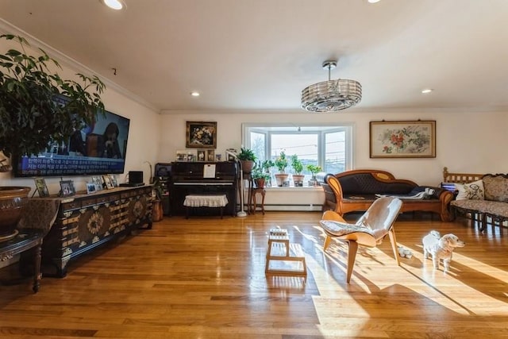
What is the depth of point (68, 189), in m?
2.26
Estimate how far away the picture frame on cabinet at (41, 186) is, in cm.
215.0
